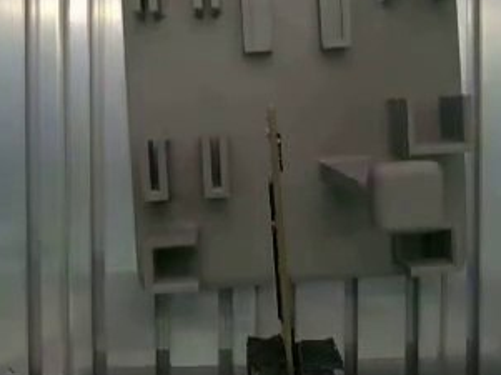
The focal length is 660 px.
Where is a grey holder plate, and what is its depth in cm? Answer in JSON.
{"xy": [330, 27], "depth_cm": 40.0}
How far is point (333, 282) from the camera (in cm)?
41.6
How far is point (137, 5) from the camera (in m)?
0.38
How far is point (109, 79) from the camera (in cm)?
41.0
